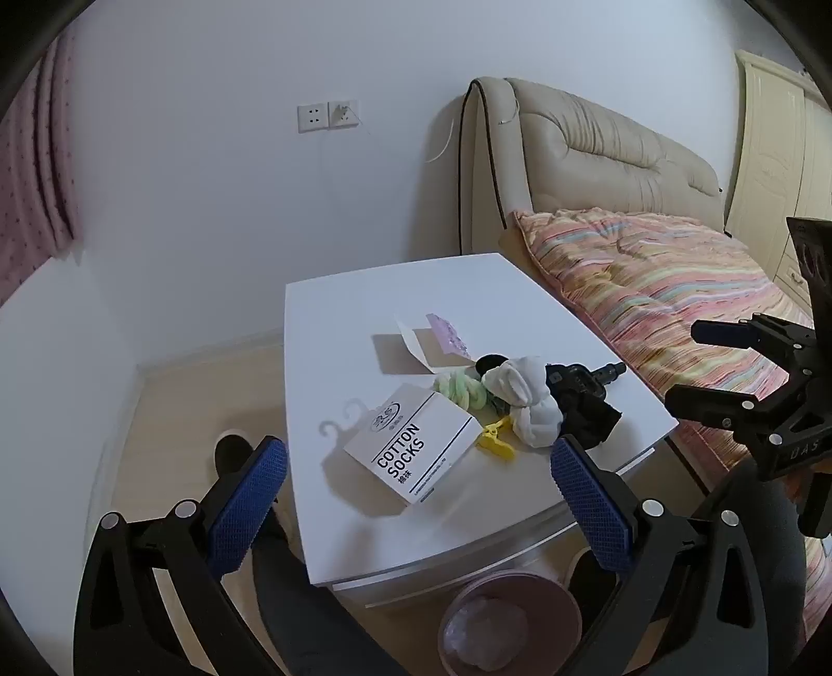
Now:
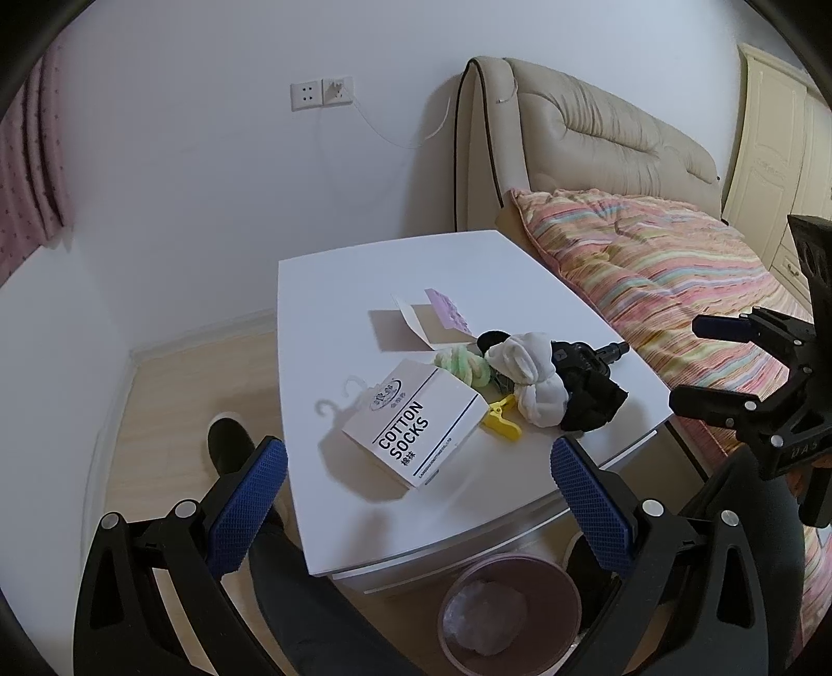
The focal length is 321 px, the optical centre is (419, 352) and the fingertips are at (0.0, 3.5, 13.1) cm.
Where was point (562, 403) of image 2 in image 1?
[557, 424]
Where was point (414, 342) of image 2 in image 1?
[415, 366]
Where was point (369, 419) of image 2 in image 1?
[369, 439]
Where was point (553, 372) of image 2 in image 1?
[547, 394]
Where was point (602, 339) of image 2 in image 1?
[600, 360]
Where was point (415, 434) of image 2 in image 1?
[411, 454]
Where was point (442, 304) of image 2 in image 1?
[442, 329]
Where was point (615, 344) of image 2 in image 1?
[612, 365]
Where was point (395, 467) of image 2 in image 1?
[393, 485]
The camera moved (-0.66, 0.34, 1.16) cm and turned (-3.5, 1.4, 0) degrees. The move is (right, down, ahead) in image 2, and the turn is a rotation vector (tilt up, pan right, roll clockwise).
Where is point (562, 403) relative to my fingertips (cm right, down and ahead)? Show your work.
Match in image 1: (557, 424)
Lens distortion: small
Corrected for the turn = (557, 424) rotated by (3.5, -1.4, 0) degrees = (546, 403)
Disparity in x = 546 − 562 = -16 px
Pixels from centre = 546 − 419 = 127 px
Depth = (focal length × move right − pixels from centre × move ahead) ÷ disparity = (321 × (-0.66) − 127 × 1.16) ÷ (-16) = (-211.86 − 147.32) ÷ (-16) = -359.18 ÷ (-16) = 22.4 cm
Right of the camera ≈ 10.9 cm
Down from the camera ≈ 3.9 cm
Offset = (right, down, depth) − fingertips = (10.9, 3.9, 22.4) − (0.0, 3.5, 13.1) = (10.9, 0.4, 9.3) cm
If I closed now, would that point be between the fingertips? no
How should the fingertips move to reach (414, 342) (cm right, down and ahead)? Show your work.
Match in image 1: (415, 366)
Lens distortion: small
Corrected for the turn = (415, 366) rotated by (3.5, -1.4, 0) degrees = (407, 346)
Disparity in x = 407 − 414 = -7 px, too small to triangulate
Depth ≈ 29.0 cm
Right of the camera = (x − centre x) × depth ÷ focal length = (414 − 419) × 29.0 ÷ 321 = -0.5 cm
Down from the camera = (y − centre y) × depth ÷ focal length = (342 − 352) × 29.0 ÷ 321 = -0.9 cm
Offset = (right, down, depth) − fingertips = (-0.5, -0.9, 29.0) − (0.0, 3.5, 13.1) = (-0.5, -4.4, 15.9) cm
If I closed now, would that point be between the fingertips? no
